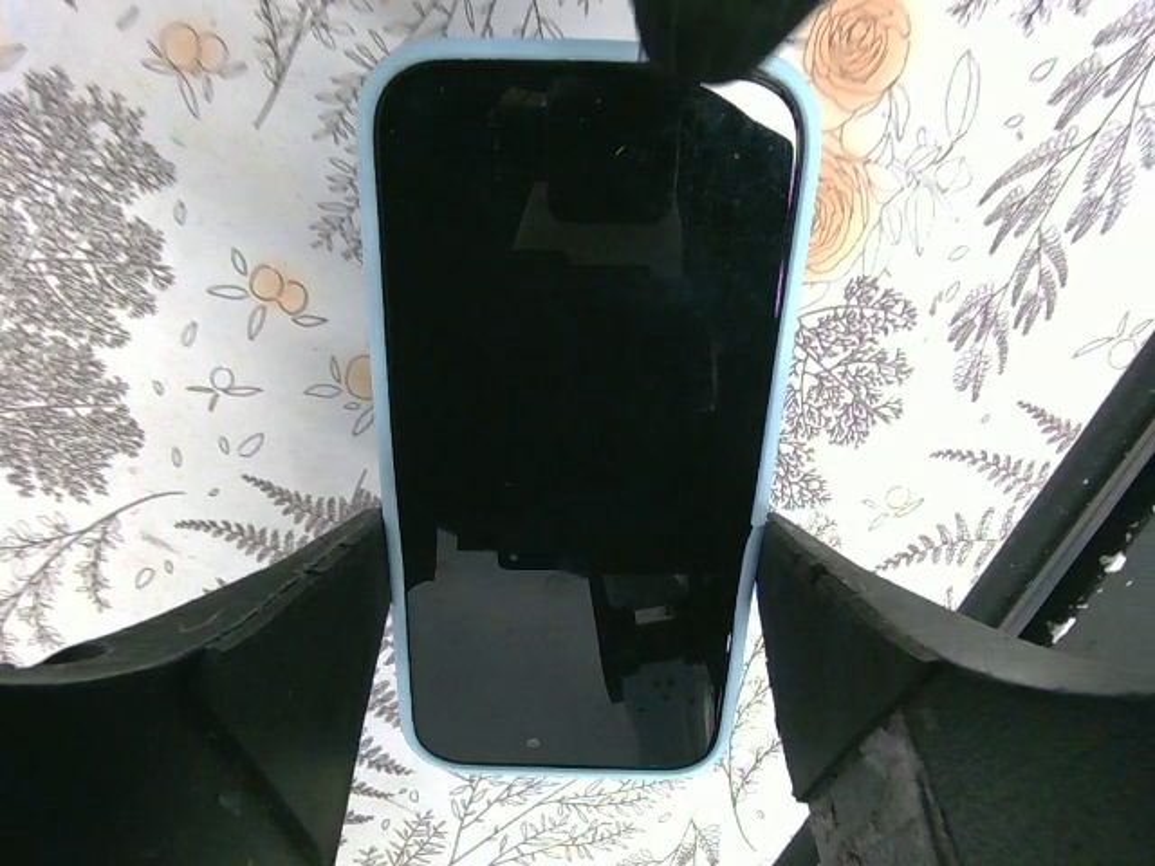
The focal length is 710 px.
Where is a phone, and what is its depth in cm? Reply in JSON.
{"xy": [587, 224], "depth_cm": 11.6}
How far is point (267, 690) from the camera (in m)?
0.087
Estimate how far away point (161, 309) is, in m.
0.197
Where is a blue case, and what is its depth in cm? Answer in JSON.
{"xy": [439, 49], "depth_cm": 10.7}
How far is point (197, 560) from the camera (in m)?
0.219
